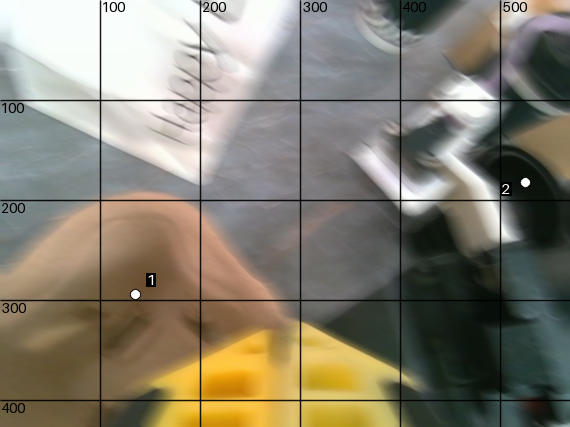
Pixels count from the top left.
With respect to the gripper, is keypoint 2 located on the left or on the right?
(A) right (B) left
(A) right
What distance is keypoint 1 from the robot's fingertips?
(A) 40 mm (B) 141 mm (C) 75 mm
(C) 75 mm
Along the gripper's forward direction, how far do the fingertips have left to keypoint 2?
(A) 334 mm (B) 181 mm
(B) 181 mm
